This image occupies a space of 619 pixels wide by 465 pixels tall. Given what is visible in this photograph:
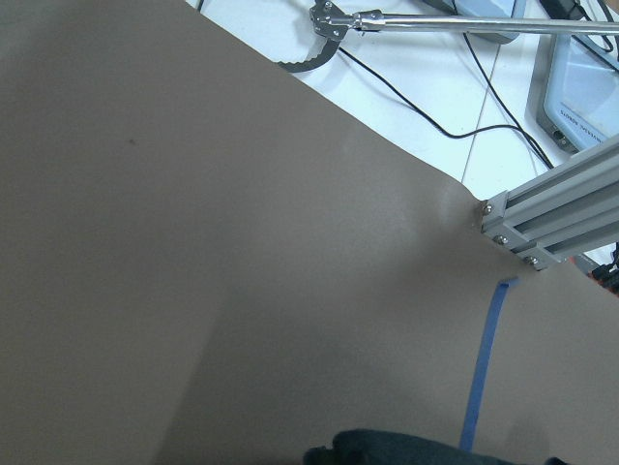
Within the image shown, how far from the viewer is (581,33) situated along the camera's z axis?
25.01 inches

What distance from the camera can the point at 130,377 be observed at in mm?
229

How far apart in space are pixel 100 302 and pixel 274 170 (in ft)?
0.44

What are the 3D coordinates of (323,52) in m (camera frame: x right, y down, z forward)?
(0.014, -0.192, 0.474)

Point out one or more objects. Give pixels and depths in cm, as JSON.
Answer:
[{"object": "aluminium post", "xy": [552, 213], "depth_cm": 31.6}]

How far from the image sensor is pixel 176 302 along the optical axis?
0.822 ft

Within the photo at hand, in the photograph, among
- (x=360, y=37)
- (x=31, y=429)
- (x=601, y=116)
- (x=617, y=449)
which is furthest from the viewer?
(x=601, y=116)

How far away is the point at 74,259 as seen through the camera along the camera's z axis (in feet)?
0.78

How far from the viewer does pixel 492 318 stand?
337mm

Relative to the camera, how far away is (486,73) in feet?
2.01

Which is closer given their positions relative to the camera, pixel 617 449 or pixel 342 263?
pixel 342 263

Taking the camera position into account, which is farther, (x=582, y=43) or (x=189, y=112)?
(x=582, y=43)

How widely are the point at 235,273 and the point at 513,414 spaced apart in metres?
0.22

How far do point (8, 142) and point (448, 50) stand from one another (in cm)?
53.0

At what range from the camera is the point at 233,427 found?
0.789ft

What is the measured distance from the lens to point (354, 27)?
0.50m

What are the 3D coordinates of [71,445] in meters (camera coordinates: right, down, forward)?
(-0.112, 0.098, 0.210)

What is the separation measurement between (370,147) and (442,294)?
122 millimetres
